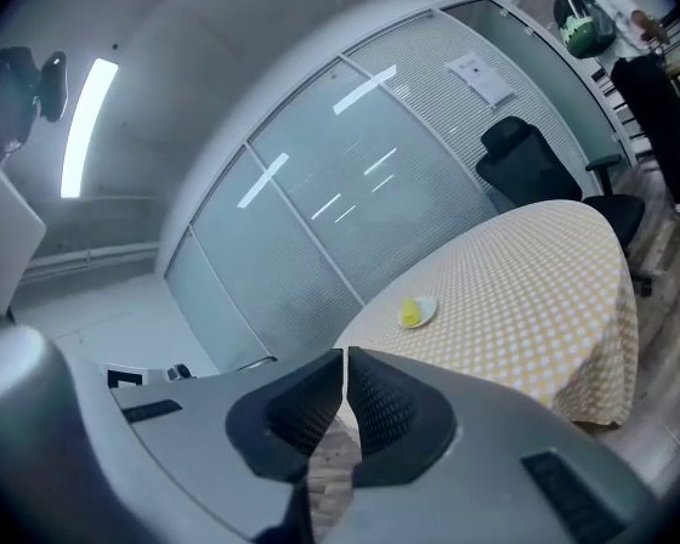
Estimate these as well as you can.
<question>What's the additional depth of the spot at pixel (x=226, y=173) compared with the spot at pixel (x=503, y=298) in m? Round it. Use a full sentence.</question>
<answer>Behind the spot at pixel (x=503, y=298), at a greater camera distance, sits the spot at pixel (x=226, y=173), by 1.0 meters.</answer>
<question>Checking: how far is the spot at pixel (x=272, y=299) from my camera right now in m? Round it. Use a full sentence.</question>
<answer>The camera depth at the spot at pixel (x=272, y=299) is 1.5 meters.</answer>
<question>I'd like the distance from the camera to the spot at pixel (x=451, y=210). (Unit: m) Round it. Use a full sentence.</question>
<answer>The camera is separated from the spot at pixel (x=451, y=210) by 0.9 meters.</answer>
